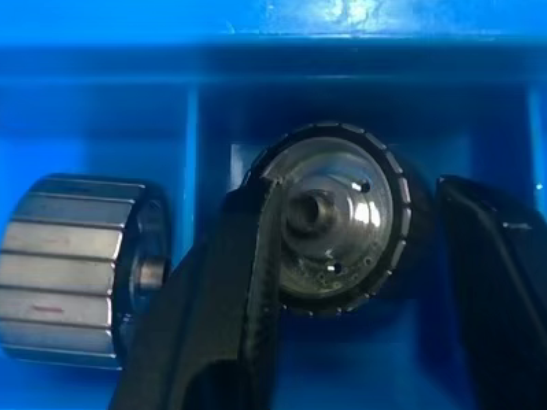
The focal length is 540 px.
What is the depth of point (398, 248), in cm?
9.0
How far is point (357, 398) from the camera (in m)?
0.083
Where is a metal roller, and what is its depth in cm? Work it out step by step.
Position in the image: (81, 262)
Endpoints: (72, 363), (90, 178)
Size in the image = √((90 - 72)² + (363 - 178)²) = 186 px
True size ≈ 3.2 cm
Depth = focal length · true size / size in the image = 540 · 3.2 / 186 = 9.3 cm
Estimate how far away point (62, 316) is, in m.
0.090
